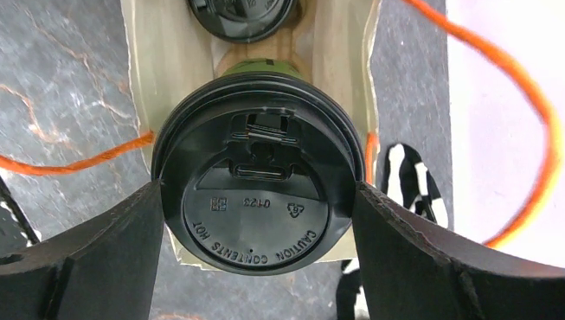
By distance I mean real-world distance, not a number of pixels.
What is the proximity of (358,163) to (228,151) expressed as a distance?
49mm

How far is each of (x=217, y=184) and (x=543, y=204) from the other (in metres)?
0.781

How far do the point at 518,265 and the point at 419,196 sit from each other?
639mm

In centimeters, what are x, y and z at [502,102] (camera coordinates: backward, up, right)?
(-69.5, 10.5, 39.9)

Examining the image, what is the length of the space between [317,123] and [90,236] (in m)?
0.079

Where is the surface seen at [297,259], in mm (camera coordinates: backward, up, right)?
(-155, -41, 6)

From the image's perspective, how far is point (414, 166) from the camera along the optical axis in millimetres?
669

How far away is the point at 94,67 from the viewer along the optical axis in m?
0.358

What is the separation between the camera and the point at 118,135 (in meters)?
0.387

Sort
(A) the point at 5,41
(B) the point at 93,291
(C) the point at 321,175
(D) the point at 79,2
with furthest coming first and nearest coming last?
(D) the point at 79,2 > (A) the point at 5,41 > (C) the point at 321,175 > (B) the point at 93,291

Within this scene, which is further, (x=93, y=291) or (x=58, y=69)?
(x=58, y=69)

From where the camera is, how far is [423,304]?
85 mm

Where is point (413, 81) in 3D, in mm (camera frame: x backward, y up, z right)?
(-658, 137, 226)

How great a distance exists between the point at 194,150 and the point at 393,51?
21.55 inches

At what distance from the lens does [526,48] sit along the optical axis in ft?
2.053

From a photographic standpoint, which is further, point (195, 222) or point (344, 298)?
point (344, 298)

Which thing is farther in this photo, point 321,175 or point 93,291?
point 321,175

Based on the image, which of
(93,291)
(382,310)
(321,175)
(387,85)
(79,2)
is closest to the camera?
(93,291)

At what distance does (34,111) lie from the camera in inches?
13.26

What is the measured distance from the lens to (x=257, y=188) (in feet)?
0.464

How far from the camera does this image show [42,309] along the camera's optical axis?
0.205 ft

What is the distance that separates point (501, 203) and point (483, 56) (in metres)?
0.310

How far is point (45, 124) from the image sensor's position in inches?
13.57
